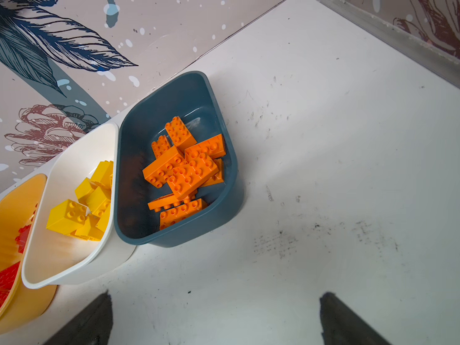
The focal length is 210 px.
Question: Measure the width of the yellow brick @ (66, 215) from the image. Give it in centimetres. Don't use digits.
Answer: five centimetres

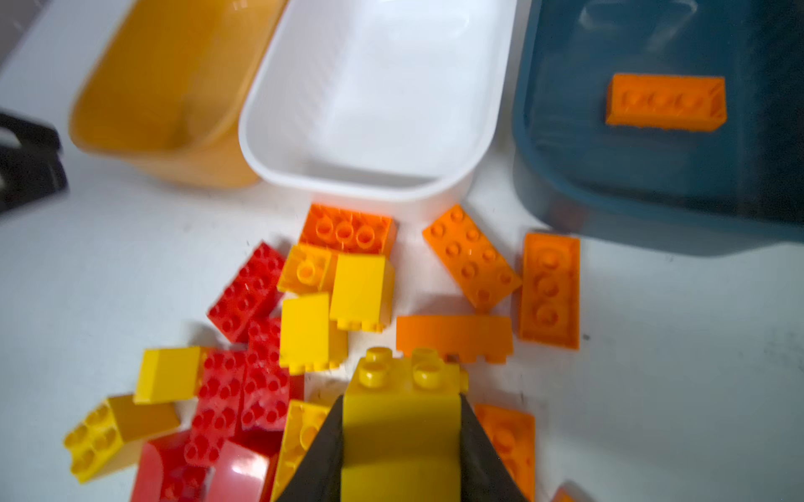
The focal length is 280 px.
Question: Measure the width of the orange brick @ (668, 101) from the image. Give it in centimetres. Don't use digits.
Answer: three centimetres

